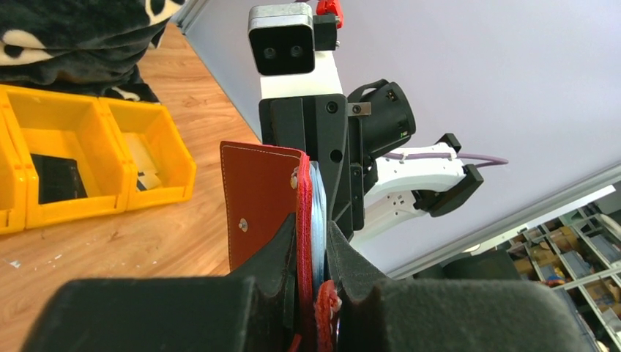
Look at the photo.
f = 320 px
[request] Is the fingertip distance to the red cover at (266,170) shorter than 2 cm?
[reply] no
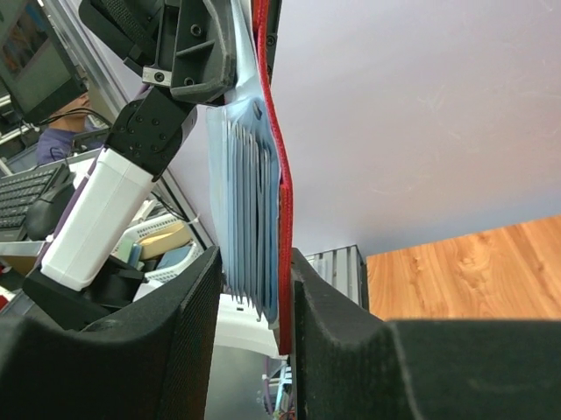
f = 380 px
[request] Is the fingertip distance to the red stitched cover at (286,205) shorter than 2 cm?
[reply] no
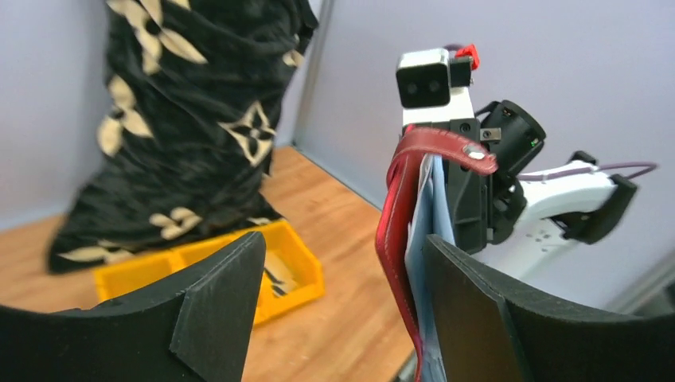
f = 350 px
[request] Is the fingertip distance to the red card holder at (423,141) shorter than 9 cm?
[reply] yes
